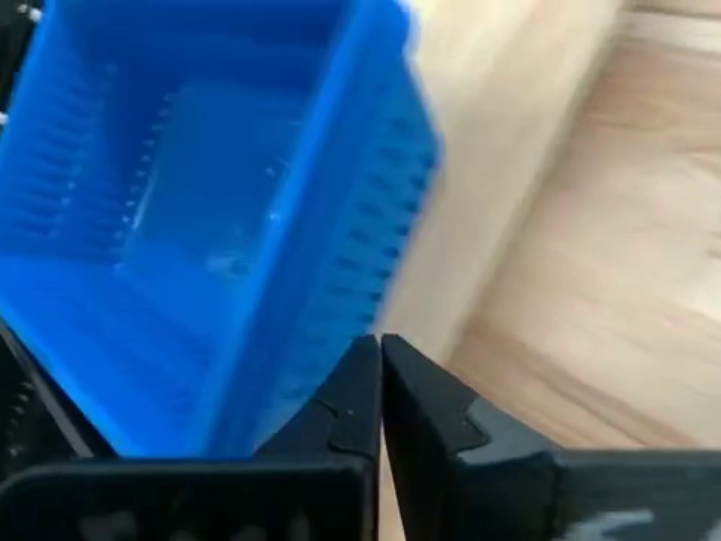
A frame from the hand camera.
Question: Camera-to-point at (561, 120) range? Tell me briefly.
Answer: Estimated at 5.7 inches.

Question: The point at (338, 435): less than 2 inches from camera? True or false?
Answer: False

Question: Give me the depth of the point at (412, 385). Tell me briefly.
Answer: Approximately 3.1 inches.

